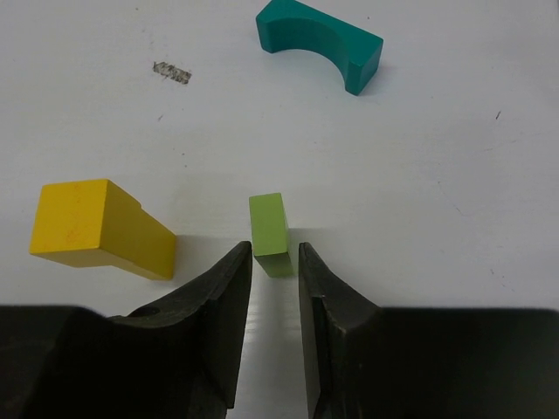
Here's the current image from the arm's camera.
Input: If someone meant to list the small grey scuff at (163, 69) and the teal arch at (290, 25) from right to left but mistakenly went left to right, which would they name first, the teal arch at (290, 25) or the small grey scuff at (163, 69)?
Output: The small grey scuff.
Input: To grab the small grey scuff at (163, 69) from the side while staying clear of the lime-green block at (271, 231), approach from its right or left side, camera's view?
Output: Left.
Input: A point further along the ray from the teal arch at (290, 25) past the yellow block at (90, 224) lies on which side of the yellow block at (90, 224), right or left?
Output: Left.
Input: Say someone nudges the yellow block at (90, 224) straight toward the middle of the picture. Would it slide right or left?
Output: Right.
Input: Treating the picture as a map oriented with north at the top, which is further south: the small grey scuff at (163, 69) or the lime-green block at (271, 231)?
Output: The lime-green block.
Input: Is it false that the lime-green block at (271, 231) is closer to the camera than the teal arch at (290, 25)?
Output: No.
